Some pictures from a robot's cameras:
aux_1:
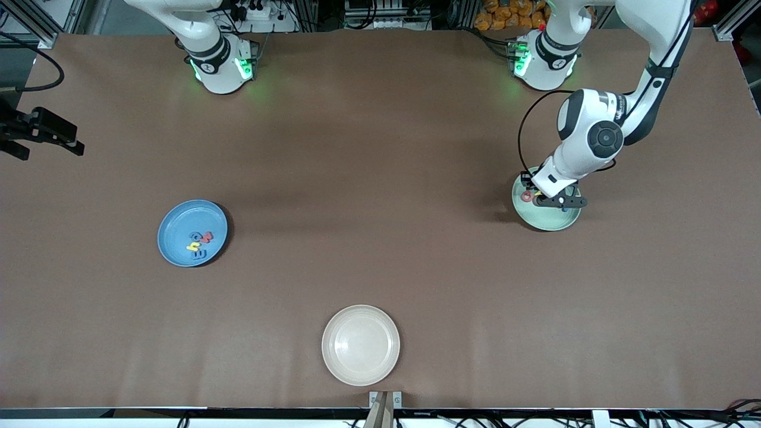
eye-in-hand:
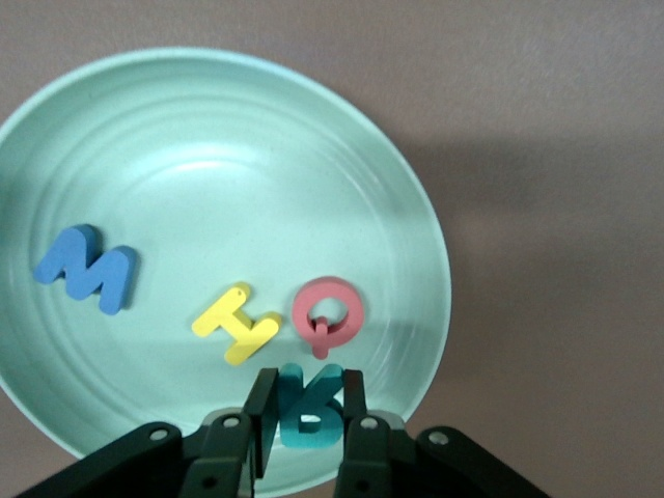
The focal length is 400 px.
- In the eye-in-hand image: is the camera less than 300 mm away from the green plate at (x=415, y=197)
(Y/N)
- Y
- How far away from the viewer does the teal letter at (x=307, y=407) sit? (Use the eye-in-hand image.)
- about 150 mm
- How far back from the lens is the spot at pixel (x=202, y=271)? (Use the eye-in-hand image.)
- about 184 mm
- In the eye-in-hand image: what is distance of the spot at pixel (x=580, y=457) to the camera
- about 222 mm
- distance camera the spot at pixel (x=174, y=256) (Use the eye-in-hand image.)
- about 182 mm
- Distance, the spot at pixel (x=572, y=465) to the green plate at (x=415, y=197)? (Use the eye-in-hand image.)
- about 188 mm
